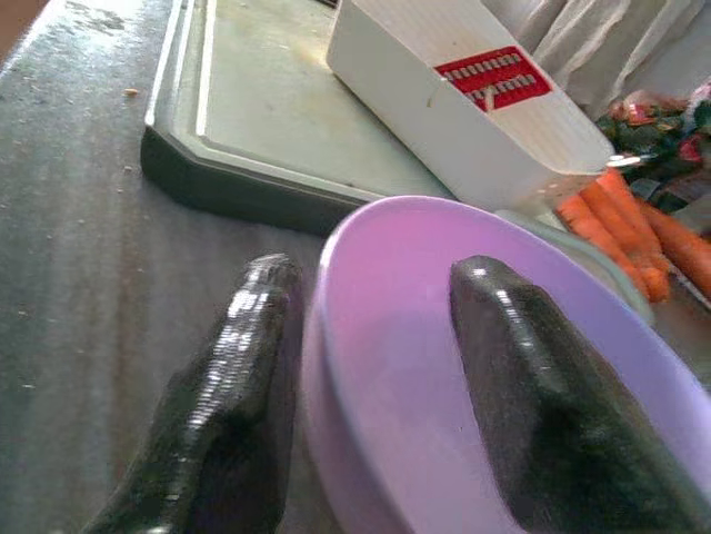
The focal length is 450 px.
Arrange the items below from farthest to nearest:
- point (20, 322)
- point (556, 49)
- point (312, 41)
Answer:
point (556, 49)
point (312, 41)
point (20, 322)

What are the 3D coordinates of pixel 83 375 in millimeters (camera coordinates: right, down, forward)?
(-70, 30, 115)

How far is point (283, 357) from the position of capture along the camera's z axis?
68 millimetres

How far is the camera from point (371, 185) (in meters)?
0.220

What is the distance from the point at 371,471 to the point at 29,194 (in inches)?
5.75

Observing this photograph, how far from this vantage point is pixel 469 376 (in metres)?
0.094

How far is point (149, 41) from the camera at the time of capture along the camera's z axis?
26.7cm

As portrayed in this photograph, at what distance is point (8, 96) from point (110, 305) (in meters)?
0.113

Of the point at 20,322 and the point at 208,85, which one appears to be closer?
the point at 20,322

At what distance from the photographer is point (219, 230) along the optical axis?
0.576 feet

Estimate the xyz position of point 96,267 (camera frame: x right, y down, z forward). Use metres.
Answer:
(-0.081, 0.002, 0.140)

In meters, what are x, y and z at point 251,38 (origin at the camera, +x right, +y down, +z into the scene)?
(-0.068, -0.145, 0.292)

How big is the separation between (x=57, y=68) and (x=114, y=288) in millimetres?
136

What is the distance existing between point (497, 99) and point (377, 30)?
89 mm

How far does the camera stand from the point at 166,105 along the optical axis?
18.6cm

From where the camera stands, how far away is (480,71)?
26.6cm

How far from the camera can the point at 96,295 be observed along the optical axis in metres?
0.133

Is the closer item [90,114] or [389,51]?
[90,114]

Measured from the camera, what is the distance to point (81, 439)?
0.105 m

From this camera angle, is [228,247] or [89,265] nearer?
[89,265]

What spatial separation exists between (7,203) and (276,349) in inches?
5.11

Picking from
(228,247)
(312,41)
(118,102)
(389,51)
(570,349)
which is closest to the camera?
(570,349)

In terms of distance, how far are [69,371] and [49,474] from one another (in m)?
0.026
